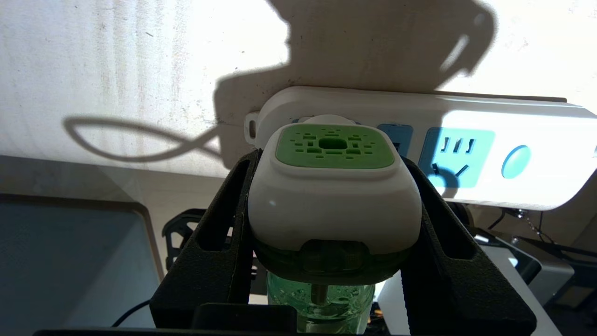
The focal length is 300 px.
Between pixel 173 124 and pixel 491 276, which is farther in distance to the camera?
pixel 173 124

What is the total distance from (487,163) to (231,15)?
0.526 feet

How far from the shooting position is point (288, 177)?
8.1 centimetres

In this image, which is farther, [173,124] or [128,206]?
[128,206]

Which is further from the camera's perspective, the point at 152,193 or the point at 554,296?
the point at 152,193

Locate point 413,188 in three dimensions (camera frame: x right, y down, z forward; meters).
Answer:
(0.031, 0.004, 0.083)

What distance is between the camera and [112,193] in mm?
1183

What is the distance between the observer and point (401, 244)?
81 mm

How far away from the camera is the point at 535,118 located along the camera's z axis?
159 millimetres

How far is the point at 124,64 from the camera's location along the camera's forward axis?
16.8cm

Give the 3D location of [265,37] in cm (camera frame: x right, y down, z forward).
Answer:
(-1.8, -7.1, 15.9)

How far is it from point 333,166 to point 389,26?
0.109 meters

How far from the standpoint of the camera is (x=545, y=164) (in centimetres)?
17.3

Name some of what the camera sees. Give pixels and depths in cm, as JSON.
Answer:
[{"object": "white power strip", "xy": [466, 154], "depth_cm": 16.8}]

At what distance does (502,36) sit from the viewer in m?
0.156

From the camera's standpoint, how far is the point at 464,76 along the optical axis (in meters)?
0.166

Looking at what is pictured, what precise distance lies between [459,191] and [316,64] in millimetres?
112

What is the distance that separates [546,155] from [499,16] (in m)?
0.081
